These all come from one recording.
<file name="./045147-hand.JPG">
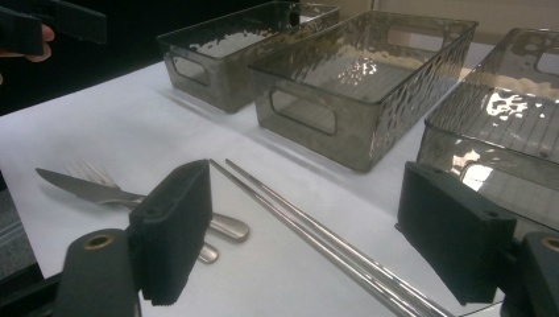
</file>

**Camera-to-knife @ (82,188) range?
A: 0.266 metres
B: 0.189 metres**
A

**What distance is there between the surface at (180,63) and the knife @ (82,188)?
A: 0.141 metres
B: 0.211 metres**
B

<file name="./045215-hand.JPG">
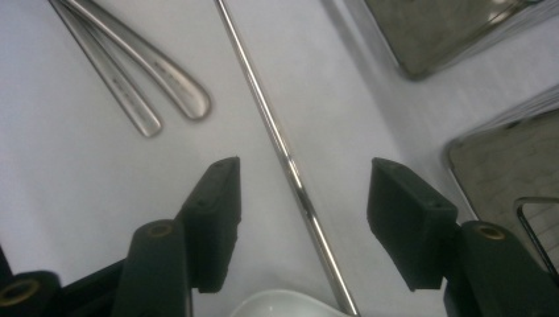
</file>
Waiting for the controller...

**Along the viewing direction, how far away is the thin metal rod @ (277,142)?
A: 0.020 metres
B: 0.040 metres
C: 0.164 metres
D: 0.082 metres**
C

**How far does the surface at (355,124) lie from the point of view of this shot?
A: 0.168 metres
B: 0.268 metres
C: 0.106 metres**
A

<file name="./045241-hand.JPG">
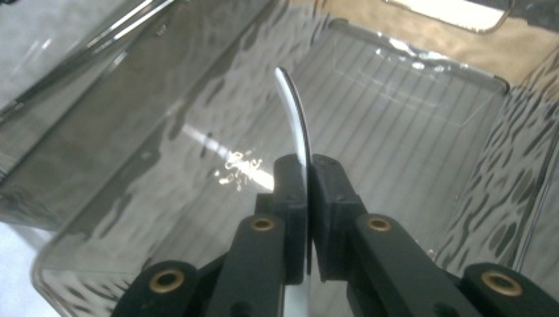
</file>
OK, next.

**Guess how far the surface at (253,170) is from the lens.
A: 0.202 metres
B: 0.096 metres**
A

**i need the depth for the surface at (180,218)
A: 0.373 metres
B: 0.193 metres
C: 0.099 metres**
B

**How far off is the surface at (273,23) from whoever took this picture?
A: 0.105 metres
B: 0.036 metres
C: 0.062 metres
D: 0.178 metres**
D

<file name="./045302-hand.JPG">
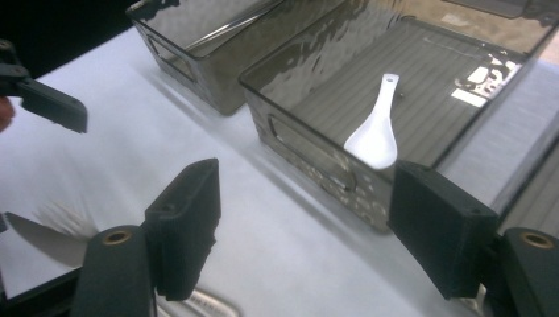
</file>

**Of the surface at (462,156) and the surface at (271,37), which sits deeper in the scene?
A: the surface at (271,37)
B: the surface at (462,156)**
A

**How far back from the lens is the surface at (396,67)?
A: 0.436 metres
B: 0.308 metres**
B

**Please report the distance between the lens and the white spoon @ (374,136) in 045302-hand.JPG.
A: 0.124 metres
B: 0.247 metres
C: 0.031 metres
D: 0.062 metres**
B

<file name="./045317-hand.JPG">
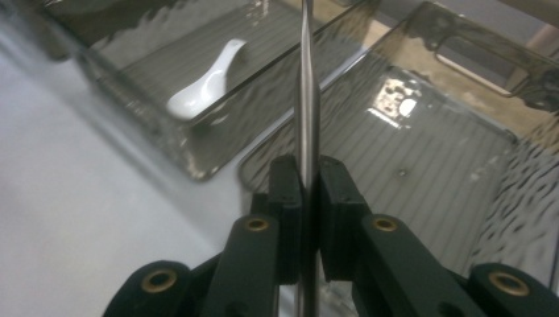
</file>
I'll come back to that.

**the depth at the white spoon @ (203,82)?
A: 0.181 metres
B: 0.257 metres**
B

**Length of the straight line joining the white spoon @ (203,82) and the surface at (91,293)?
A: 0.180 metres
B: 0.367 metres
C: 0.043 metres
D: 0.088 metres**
A

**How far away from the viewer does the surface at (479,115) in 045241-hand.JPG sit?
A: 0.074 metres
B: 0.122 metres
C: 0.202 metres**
C

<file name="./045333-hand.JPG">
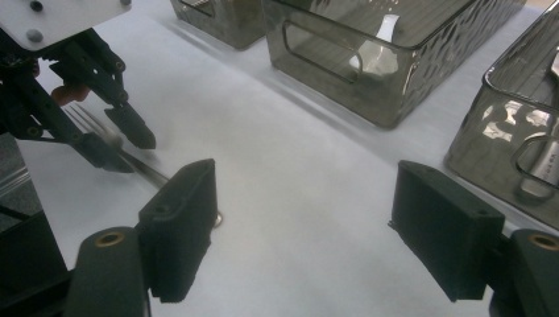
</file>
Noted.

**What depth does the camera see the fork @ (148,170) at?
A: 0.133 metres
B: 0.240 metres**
B

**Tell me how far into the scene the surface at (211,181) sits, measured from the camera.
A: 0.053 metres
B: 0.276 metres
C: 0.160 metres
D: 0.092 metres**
D

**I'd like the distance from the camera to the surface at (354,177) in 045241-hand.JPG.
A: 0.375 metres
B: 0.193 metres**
B

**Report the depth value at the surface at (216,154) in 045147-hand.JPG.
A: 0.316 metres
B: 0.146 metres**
A

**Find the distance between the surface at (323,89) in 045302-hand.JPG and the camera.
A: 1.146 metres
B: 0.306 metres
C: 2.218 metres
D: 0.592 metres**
B

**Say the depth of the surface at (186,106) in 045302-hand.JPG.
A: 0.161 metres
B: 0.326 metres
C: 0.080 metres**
B

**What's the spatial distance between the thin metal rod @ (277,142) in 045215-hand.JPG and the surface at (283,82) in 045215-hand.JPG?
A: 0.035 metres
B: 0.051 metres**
A

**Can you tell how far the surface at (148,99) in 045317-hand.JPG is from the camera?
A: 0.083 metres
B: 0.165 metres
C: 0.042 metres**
B

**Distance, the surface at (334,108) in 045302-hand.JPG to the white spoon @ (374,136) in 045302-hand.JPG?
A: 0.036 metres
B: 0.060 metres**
B

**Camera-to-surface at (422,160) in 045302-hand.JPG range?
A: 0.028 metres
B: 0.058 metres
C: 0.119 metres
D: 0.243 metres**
D

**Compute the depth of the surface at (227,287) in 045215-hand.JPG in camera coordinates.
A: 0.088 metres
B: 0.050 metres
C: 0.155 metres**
C

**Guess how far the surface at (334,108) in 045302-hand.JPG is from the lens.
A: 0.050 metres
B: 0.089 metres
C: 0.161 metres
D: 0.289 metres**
D

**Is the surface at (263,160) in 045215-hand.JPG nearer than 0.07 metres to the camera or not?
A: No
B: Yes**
A

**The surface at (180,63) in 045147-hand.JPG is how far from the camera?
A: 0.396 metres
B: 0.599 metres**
A

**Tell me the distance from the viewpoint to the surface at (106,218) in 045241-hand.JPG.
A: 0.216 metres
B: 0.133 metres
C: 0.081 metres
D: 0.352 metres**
B

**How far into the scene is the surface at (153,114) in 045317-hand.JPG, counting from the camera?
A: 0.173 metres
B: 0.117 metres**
A

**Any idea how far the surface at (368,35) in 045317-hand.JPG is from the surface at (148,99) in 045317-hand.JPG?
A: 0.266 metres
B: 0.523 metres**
A

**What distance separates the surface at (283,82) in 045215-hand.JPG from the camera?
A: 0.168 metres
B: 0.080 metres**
A

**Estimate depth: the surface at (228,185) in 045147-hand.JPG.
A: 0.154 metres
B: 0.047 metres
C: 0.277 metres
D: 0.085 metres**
C

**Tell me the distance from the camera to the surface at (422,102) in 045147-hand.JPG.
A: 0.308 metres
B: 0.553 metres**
A

